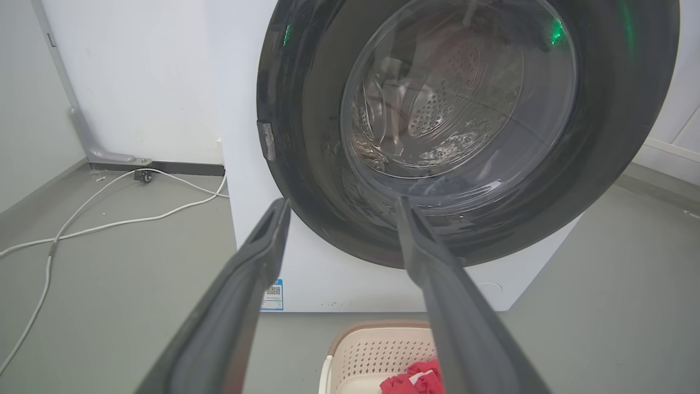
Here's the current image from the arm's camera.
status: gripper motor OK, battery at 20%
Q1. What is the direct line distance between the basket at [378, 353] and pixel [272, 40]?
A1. 53.6 centimetres

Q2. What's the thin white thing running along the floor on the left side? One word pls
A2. Cable

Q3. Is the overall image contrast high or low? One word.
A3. Low

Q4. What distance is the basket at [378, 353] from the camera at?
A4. 50.2 centimetres

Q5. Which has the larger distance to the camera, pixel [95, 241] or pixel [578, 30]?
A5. pixel [95, 241]

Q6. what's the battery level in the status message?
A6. The battery is at 20%.

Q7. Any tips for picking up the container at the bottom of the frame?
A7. Grip it by the rim and keep it level so the red fabric inside doesn't fall out.

